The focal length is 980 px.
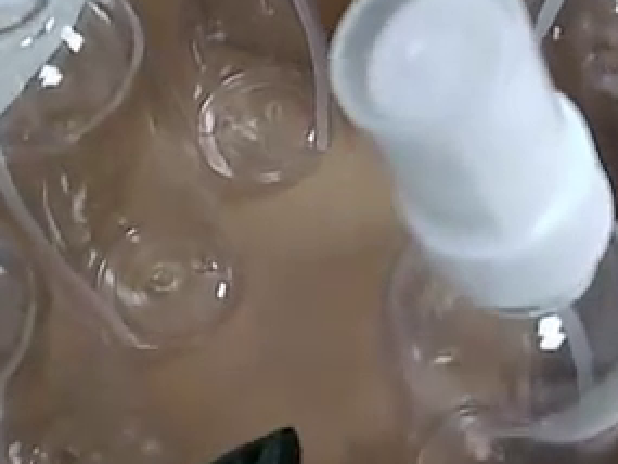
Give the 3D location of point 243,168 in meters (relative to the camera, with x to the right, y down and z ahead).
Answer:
(-0.017, -0.017, 0.264)

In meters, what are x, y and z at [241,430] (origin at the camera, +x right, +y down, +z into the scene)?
(-0.016, 0.047, 0.231)

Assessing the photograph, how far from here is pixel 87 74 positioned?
18.7 centimetres

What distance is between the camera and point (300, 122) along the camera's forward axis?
10.44 inches

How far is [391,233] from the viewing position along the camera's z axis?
25.3 centimetres

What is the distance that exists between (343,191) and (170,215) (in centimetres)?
4.6

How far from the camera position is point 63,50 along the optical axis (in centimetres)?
18.2

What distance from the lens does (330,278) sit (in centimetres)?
24.7

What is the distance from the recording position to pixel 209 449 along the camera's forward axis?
0.754 ft

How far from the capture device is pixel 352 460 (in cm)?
22.4

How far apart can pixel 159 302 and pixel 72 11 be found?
8.5 centimetres

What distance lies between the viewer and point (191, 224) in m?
0.26

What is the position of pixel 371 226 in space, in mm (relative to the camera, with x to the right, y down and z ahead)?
(16, -1, 254)

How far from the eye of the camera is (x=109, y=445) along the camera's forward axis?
23.1 cm
